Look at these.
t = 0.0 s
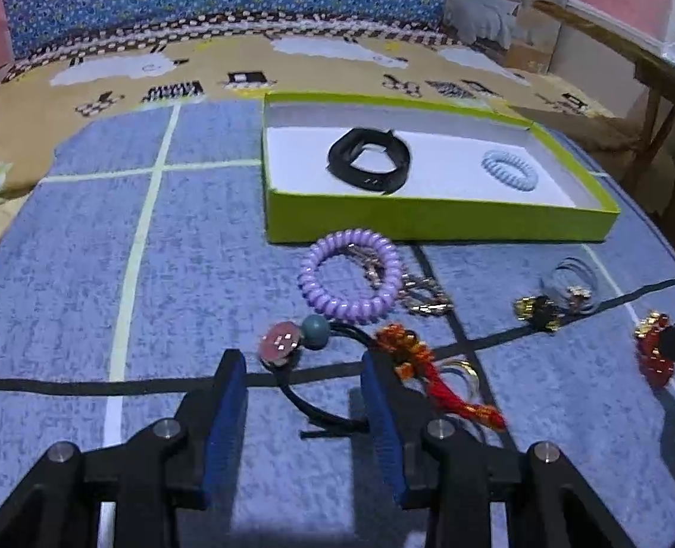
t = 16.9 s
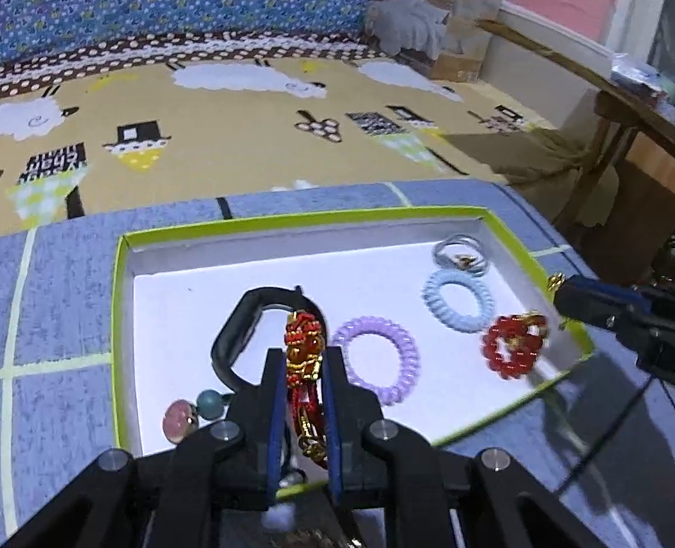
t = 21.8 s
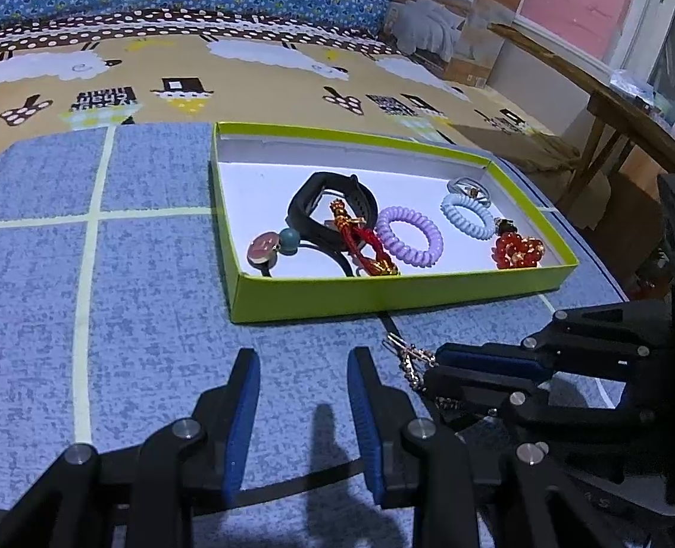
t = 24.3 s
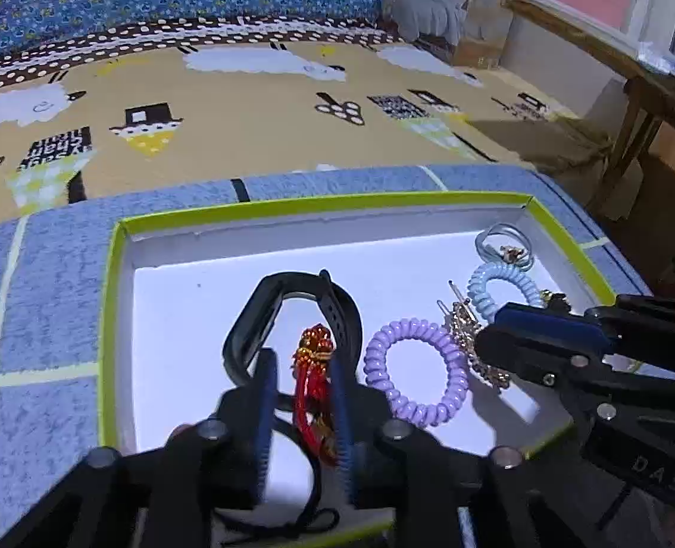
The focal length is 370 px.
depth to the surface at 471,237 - 247 mm
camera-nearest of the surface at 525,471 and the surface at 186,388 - The surface at 525,471
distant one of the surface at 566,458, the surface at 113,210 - The surface at 113,210
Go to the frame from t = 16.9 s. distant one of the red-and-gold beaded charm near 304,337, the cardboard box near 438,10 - The cardboard box
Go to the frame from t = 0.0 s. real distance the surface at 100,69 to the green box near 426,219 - 828 mm
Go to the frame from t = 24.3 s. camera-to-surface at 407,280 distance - 207 mm
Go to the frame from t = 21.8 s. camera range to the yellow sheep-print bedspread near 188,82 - 530 mm
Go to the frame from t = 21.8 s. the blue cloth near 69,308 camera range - 142 mm
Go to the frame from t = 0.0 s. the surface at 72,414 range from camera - 111 mm
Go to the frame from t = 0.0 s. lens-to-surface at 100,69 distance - 605 mm
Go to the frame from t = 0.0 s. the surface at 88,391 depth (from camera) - 120 mm
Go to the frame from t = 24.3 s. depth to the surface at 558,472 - 138 mm
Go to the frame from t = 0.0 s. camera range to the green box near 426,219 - 201 mm
